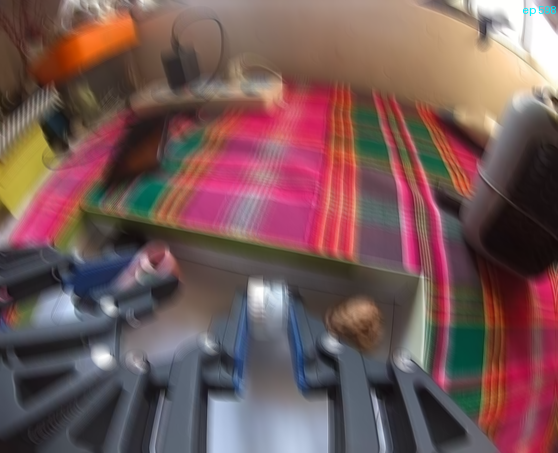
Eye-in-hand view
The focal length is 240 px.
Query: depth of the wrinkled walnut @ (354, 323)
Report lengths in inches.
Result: 3.8 in.
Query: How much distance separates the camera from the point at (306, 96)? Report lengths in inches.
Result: 12.2 in.
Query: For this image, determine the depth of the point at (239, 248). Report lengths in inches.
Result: 4.8 in.
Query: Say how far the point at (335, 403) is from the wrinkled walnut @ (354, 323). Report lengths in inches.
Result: 1.8 in.
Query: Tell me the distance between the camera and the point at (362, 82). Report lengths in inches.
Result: 13.8 in.
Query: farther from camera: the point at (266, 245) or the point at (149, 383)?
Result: The point at (266, 245).
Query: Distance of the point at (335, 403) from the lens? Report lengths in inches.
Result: 2.2 in.
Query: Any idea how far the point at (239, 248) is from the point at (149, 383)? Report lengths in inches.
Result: 3.2 in.
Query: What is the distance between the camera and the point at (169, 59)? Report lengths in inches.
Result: 10.1 in.
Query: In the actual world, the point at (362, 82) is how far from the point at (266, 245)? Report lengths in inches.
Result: 15.3 in.
